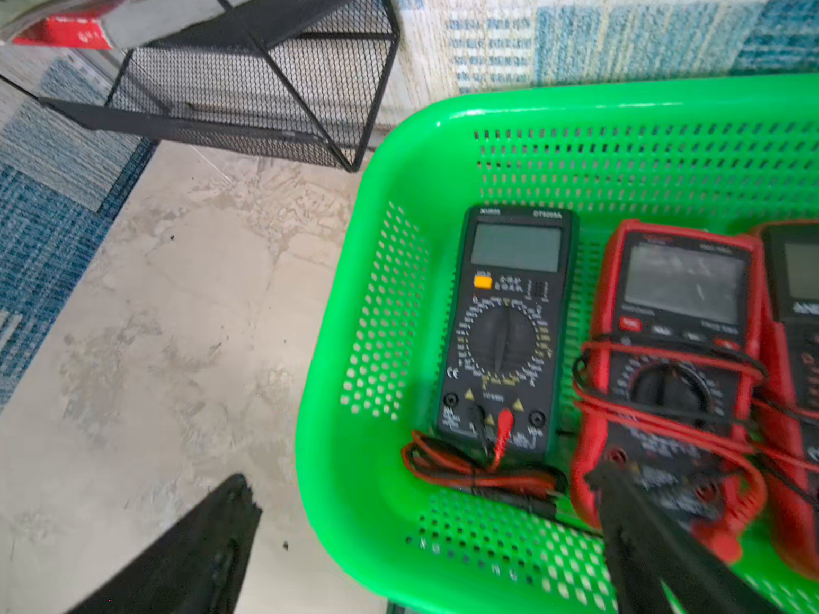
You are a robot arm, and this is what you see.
### Horizontal position check: is the multimeter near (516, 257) right or left of the red meter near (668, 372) in the image?
A: right
B: left
B

### Horizontally in the photo, is the path from the green basket near (728, 153) to the multimeter to the right or to the left?
A: right
B: left
B

### Is a gripper opening of 170 mm wide enough to fit around the multimeter?
A: Yes
B: No
A

### The red meter doesn't move. Which direction in the frame, up or down, does the green basket near (728, 153) have to travel to reach it?
A: up
B: down
B

### On the screen, to get to the red meter, which vertical direction does the multimeter need to take?
A: down
B: up
A

